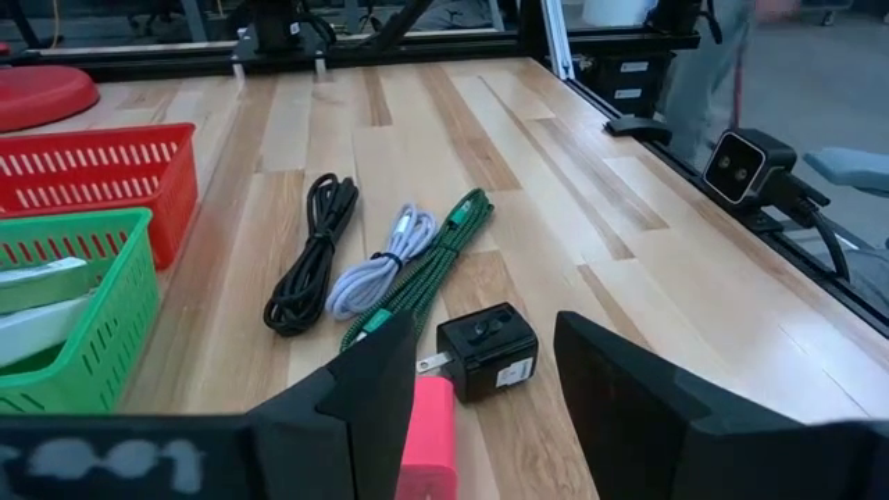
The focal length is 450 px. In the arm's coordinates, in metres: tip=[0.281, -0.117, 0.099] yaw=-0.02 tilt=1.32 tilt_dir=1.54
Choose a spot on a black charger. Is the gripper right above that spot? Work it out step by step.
Black charger: pixel (488, 353)
Spot straight below the gripper: below the picture
Gap right in the picture: about 0.010 m
Gap up in the picture: about 0.063 m
Picture right, in the arm's axes = (cos(yaw), sin(yaw)) = (cos(-0.02), sin(-0.02)) = (1.000, -0.020)
Picture up, in the arm's axes = (-sin(yaw), cos(yaw)) = (0.020, 1.000)
Move = gap right * picture right + gap up * picture up = 0.010 * (1.000, -0.020) + 0.063 * (0.020, 1.000) = (0.011, 0.063) m
Goal = tip + move = (0.281, -0.117) + (0.011, 0.063) = (0.292, -0.054) m
Length of the move = sqrt(0.011^2 + 0.063^2) = 0.064 m
Lined up (within 0.02 m)? 0.064 >= 0.02, so no
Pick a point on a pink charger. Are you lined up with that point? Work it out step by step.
Pink charger: pixel (429, 436)
Spot straight below the gripper: below the picture
Gap right in the picture: about -0.015 m
Gap up in the picture: about 0.021 m
Picture right, in the arm's axes = (cos(yaw), sin(yaw)) = (cos(-0.02), sin(-0.02)) = (1.000, -0.020)
Picture up, in the arm's axes = (-sin(yaw), cos(yaw)) = (0.020, 1.000)
Move = gap right * picture right + gap up * picture up = -0.015 * (1.000, -0.020) + 0.021 * (0.020, 1.000) = (-0.015, 0.021) m
Goal = tip + move = (0.281, -0.117) + (-0.015, 0.021) = (0.266, -0.096) m
Length of the move = sqrt((-0.015)^2 + 0.021^2) = 0.026 m
Lined up (within 0.02 m)? 0.026 >= 0.02, so no
